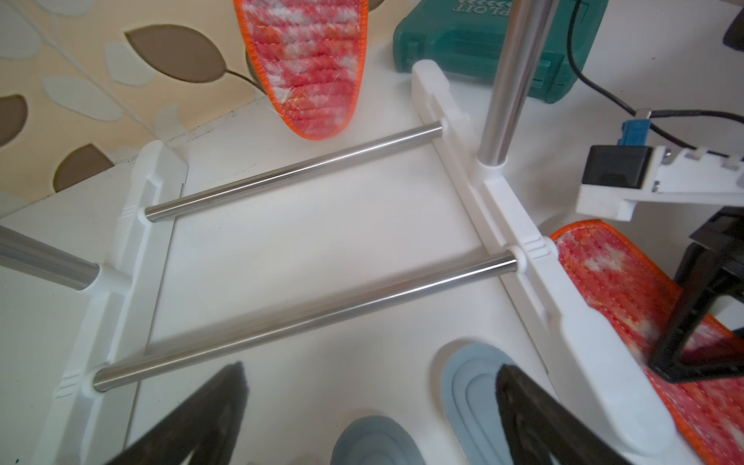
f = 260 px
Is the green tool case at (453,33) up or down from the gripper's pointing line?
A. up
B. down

A. up

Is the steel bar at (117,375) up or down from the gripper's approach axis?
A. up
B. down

B. down

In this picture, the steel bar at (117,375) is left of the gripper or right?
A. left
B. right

A. left

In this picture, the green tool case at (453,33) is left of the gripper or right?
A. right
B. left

A. right

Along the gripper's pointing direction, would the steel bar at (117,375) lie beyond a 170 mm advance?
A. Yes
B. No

B. No

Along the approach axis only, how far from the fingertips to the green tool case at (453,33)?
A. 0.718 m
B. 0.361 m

B. 0.361 m

